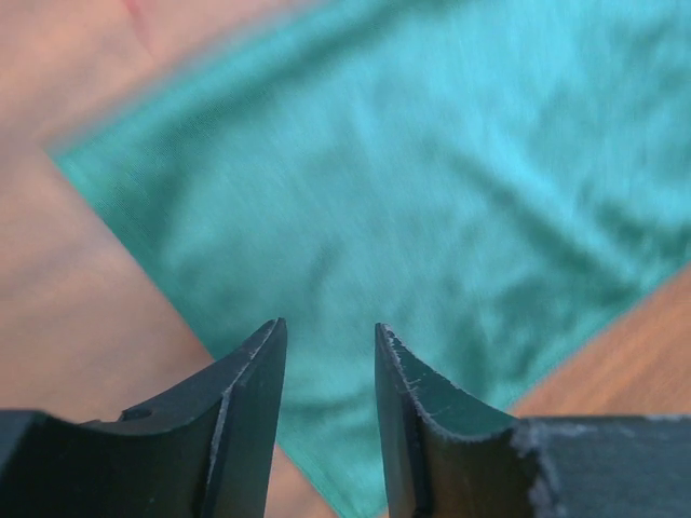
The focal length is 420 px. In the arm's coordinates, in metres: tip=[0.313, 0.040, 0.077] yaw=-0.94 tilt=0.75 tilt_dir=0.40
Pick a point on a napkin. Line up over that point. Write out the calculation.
Napkin: pixel (378, 183)
Where the gripper would land: (307, 296)
Offset right in the picture ≈ 0.036 m
Offset up in the picture ≈ 0.056 m
Picture right, in the arm's axes = (cos(yaw), sin(yaw)) = (cos(-0.94), sin(-0.94)) = (0.590, -0.808)
Picture up, in the arm's axes = (-sin(yaw), cos(yaw)) = (0.808, 0.590)
Move = offset right · picture right + offset up · picture up = 0.036 · (0.590, -0.808) + 0.056 · (0.808, 0.590) = (0.066, 0.004) m
Goal = tip + move = (0.313, 0.040) + (0.066, 0.004) = (0.379, 0.044) m
Length of the move = √(0.066² + 0.004²) = 0.066 m
Lined up already (within 0.02 m)? 0.066 ≥ 0.02, so no
